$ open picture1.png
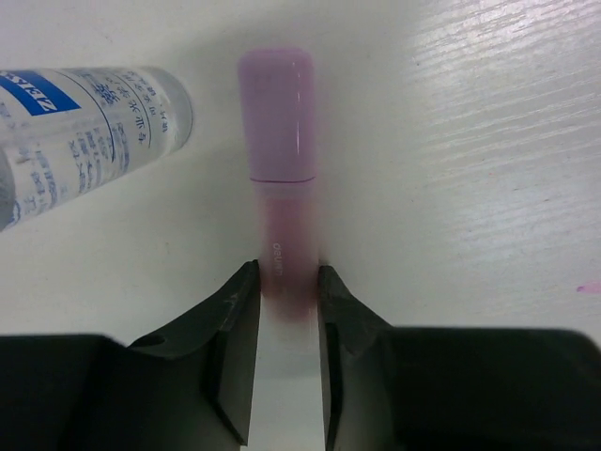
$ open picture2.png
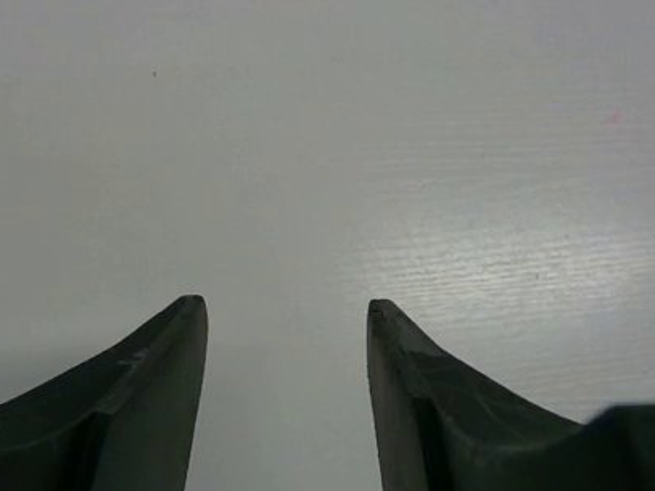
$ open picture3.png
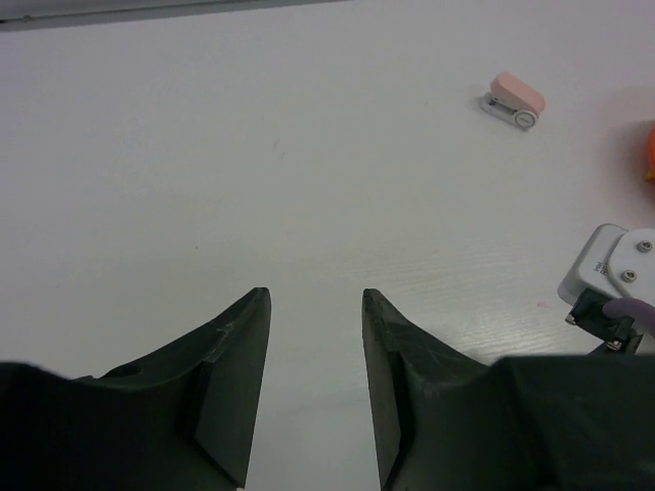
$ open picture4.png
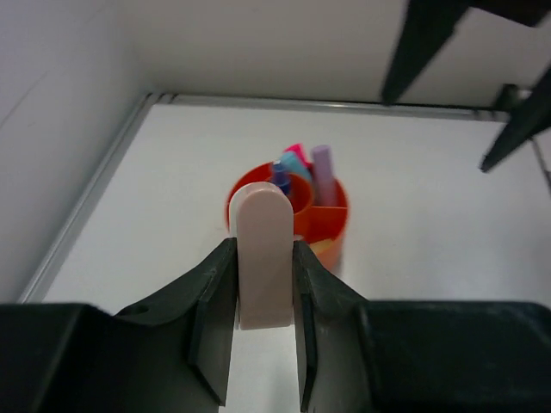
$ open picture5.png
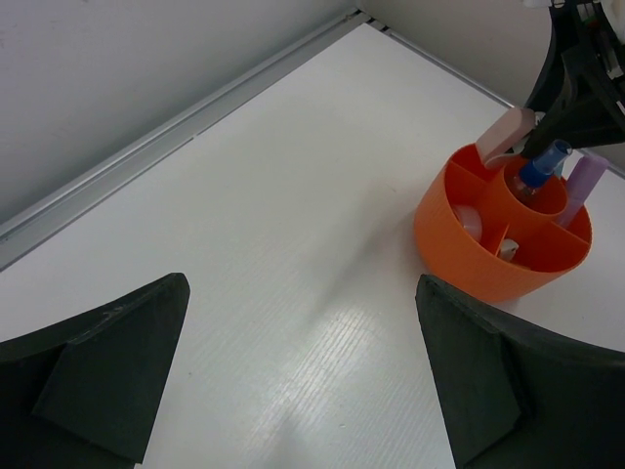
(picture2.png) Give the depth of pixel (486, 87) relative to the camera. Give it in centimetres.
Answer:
32.3 cm.
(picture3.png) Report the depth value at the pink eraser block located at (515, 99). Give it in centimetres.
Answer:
42.9 cm.
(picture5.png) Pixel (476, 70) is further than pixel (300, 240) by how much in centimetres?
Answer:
27.2 cm.
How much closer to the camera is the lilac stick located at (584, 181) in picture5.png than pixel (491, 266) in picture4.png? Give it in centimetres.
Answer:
9.0 cm.
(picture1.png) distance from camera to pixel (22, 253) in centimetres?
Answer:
17.4 cm.
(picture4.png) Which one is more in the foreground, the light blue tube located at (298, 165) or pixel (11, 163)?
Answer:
The light blue tube located at (298, 165).
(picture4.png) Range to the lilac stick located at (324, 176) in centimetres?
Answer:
40.5 cm.
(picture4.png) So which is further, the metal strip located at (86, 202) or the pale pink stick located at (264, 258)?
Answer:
The metal strip.
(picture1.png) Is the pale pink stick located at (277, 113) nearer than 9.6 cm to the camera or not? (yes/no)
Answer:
No.
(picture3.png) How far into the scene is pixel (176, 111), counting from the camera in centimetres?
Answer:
45.3 cm.
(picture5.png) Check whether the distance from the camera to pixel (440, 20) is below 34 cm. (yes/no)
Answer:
No.
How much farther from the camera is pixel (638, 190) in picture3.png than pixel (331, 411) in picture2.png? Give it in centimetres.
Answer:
12.8 cm.
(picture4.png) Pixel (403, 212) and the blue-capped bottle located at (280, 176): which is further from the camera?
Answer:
Pixel (403, 212).
